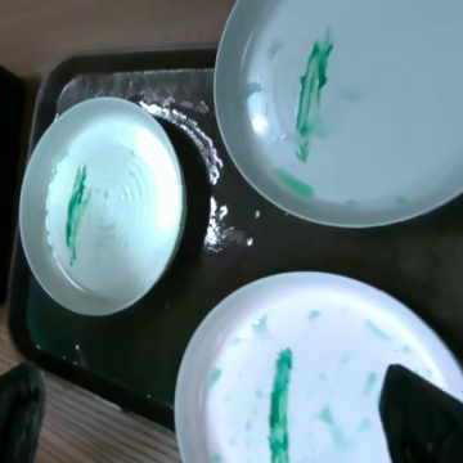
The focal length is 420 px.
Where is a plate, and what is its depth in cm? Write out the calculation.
Position in the image: (297, 342)
Opposite edges: (180, 367), (459, 367)
Apparent size = 459 - 180 = 279 px
Physical size ≈ 17.4 cm
Distance from the camera = focal length · physical size / apparent size = 420 · 17.4 / 279 = 26.2 cm
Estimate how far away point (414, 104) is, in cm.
24.8
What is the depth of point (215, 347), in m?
0.298
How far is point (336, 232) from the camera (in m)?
0.277
